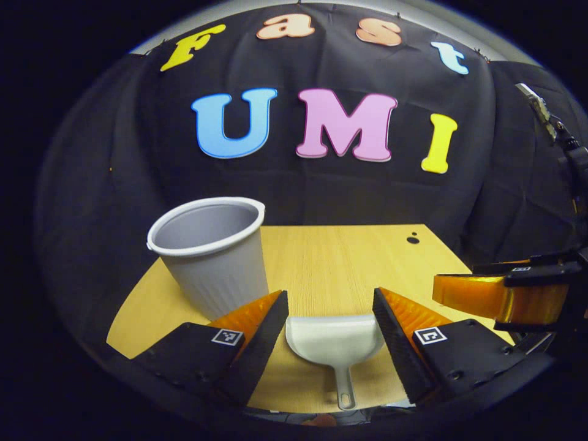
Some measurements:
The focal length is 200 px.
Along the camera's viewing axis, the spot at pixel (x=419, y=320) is 7.7 cm out.
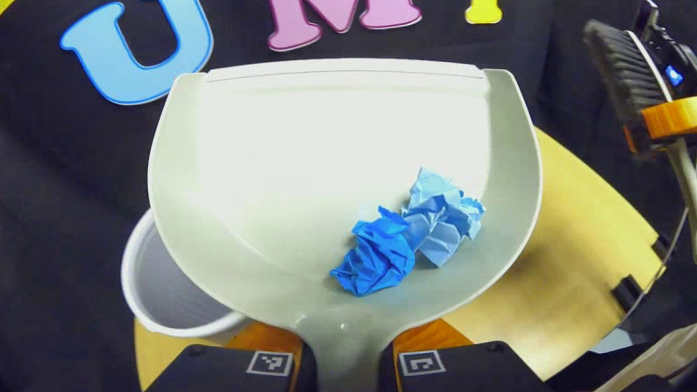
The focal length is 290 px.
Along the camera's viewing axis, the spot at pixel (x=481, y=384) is 5.5 cm out.
